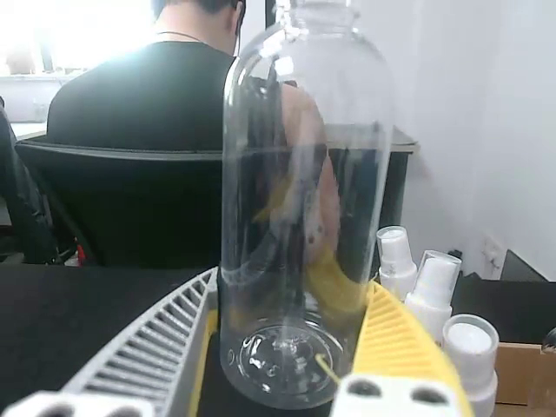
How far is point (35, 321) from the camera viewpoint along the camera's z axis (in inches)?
16.03

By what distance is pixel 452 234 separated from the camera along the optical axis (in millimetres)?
1912

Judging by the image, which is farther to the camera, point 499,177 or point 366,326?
point 499,177

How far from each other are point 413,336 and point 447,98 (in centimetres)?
194.1

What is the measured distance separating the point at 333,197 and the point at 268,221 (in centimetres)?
1.6

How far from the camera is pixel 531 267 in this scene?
4.397 ft

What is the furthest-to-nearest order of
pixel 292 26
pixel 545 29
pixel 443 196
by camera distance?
1. pixel 443 196
2. pixel 545 29
3. pixel 292 26

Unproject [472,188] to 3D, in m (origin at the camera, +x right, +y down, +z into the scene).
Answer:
(0.940, -0.074, 1.825)

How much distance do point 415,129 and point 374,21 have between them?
0.55m

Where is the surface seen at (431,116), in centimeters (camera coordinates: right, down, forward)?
(76.2, -40.7, 184.8)

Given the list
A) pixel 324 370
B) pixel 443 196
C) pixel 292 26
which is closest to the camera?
pixel 292 26

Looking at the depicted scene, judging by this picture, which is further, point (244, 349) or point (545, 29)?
point (545, 29)

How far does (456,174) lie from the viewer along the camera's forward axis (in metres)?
1.84

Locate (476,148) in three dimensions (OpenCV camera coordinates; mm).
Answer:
(941, -249, 1789)

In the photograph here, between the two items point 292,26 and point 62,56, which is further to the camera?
point 62,56

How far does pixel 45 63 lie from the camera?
6.555 feet

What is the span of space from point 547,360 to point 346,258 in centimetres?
22.9

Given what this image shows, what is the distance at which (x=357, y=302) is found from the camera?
4.15 inches

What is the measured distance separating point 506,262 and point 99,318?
4.972 feet

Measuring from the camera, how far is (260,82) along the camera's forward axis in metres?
0.09

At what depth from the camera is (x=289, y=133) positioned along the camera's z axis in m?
0.09

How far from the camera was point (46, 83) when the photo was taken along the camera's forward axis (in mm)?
1745

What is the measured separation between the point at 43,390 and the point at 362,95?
0.35 metres
